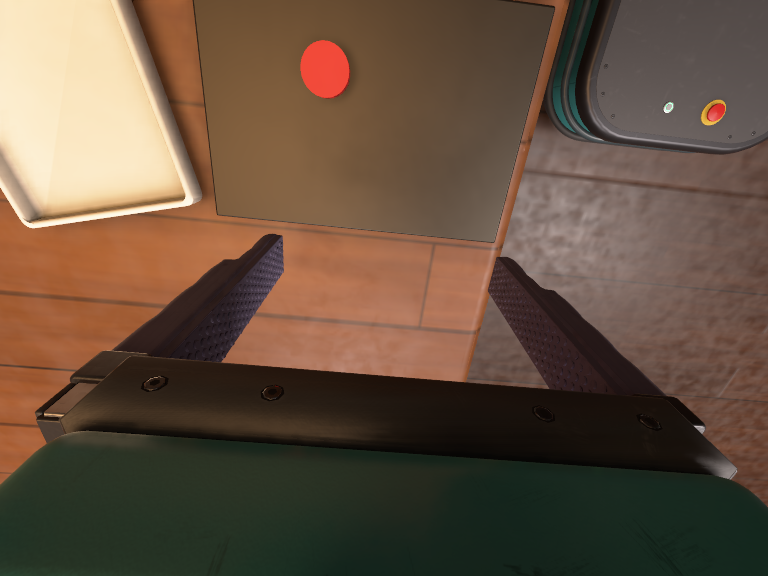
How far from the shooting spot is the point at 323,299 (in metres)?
0.360

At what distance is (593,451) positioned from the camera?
0.066m

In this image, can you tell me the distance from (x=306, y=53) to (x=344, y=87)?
0.112 ft

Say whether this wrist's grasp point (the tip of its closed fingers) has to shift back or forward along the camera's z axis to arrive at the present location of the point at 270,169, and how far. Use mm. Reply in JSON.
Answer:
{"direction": "forward", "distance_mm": 81}

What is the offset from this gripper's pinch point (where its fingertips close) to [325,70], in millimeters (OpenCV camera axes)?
(-47, -147, 42)

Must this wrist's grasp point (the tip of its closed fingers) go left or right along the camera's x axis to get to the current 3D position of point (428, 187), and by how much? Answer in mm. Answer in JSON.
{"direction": "right", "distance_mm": 36}

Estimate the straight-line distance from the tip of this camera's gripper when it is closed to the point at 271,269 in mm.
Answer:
69

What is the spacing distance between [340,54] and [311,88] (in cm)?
3.2

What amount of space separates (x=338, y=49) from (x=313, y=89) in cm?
3.2

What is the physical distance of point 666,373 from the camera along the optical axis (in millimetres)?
1352

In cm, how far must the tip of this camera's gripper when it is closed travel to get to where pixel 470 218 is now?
13.6

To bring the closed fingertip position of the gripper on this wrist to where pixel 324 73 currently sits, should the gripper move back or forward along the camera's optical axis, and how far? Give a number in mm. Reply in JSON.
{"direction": "forward", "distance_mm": 42}

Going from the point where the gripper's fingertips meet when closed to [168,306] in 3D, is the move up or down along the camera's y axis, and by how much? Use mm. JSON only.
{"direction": "down", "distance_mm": 21}

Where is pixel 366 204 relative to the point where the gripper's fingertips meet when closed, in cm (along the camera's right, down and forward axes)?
(-1.9, -6.0, 9.5)

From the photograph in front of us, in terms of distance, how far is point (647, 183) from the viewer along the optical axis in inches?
40.46

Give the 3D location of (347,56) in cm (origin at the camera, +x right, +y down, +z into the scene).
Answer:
(-2.8, -17.5, 25.4)

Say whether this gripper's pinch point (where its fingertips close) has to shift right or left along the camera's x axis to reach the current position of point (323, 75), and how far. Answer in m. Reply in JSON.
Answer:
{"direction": "left", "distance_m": 0.048}

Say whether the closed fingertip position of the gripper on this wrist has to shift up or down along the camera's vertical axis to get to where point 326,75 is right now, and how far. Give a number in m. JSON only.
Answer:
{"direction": "up", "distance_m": 0.144}

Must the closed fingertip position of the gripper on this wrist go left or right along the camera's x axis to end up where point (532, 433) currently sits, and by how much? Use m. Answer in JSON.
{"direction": "right", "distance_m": 0.027}

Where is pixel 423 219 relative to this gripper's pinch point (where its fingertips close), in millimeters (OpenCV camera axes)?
(33, -48, 101)
